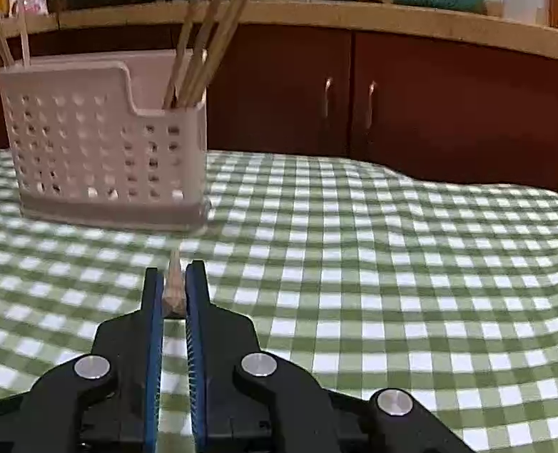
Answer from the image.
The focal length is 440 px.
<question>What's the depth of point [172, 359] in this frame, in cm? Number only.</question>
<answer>24.1</answer>
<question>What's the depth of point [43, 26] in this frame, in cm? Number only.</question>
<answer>83.9</answer>
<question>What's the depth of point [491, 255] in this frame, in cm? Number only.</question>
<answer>35.3</answer>
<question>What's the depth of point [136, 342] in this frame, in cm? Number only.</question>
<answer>9.0</answer>
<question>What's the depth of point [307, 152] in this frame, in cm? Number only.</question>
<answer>74.7</answer>
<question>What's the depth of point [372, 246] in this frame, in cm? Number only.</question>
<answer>35.9</answer>
